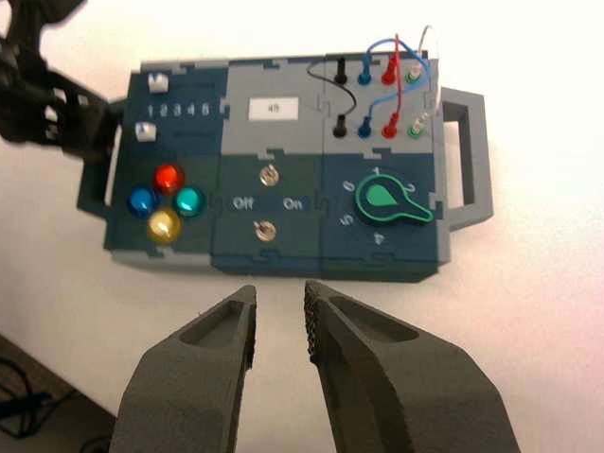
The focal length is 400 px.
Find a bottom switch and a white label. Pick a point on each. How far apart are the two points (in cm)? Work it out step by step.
Bottom switch: pixel (265, 232), depth: about 37.0 cm
White label: pixel (273, 110), depth: about 39.9 cm
Difference across the image: about 12.1 cm
Depth difference = 39.9 - 37.0 = 2.9 cm
Distance = sqrt(difference across the image^2 + depth difference^2) = sqrt(12.1^2 + 2.9^2) = 12.4 cm
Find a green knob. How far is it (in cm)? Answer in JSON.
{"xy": [393, 200], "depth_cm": 34.5}
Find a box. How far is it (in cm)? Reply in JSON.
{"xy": [273, 255], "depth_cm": 36.4}
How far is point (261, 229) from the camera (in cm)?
37.1
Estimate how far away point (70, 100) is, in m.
0.331
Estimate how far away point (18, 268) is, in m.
0.502
